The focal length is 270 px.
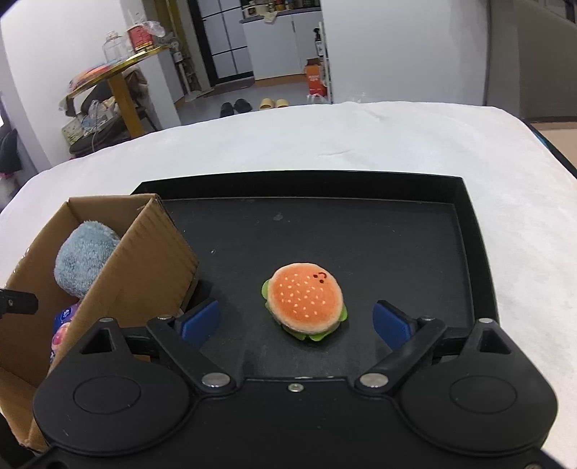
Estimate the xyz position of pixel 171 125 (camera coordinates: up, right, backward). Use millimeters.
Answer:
(785, -864, -1620)

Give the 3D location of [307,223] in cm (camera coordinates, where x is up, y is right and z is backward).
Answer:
(1.4, 1.2, -26.2)

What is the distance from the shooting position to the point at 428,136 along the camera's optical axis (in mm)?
371

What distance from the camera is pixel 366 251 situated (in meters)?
0.226

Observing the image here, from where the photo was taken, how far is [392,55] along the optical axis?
1085mm

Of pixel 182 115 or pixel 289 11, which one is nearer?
pixel 289 11

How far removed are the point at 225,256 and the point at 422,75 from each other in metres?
1.458

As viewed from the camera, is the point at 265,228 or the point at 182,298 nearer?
the point at 182,298

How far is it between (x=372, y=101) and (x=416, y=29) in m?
0.500

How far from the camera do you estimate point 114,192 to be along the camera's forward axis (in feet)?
1.372

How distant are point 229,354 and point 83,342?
0.423ft

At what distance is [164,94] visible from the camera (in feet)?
4.851

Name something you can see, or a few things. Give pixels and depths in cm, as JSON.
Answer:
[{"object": "black tray", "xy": [361, 231], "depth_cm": 24.2}, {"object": "orange plush burger", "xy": [305, 301], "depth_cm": 17.4}]

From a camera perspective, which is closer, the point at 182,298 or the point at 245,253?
the point at 182,298

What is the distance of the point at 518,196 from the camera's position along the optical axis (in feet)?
0.784

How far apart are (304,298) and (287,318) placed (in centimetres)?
1.7

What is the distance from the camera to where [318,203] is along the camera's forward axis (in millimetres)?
279

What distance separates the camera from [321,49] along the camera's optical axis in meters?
1.350
